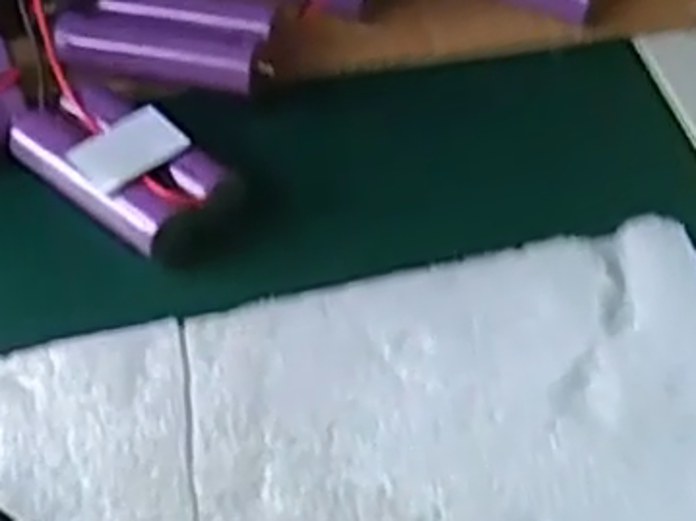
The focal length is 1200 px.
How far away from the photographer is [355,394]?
306mm

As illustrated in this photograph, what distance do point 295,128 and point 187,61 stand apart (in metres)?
0.040

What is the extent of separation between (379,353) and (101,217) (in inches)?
3.79

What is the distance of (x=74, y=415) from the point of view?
0.308m

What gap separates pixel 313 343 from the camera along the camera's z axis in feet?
1.036

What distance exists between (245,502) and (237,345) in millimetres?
47

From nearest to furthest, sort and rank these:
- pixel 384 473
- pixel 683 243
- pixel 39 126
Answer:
pixel 384 473
pixel 683 243
pixel 39 126

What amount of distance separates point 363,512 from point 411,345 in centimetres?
5.0

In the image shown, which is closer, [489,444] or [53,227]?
[489,444]

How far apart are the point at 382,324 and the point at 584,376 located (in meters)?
0.055

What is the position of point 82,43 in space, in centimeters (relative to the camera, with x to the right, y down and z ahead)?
(-8.4, -6.9, 38.6)

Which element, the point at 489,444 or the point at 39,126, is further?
the point at 39,126

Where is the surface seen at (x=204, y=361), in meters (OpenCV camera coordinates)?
(-0.037, 0.026, 0.313)

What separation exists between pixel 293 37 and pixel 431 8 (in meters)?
0.048

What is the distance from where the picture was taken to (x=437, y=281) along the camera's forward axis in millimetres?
326

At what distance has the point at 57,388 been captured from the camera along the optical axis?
31.4 centimetres

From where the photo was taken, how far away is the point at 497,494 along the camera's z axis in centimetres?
28.3

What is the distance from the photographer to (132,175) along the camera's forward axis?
0.349m

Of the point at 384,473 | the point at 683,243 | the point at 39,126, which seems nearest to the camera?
the point at 384,473

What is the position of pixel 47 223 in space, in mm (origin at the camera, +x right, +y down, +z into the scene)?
(-89, -11, 361)

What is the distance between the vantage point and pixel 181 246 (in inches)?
13.67

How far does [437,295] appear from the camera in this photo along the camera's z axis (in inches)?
12.73

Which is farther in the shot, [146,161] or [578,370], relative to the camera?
[146,161]
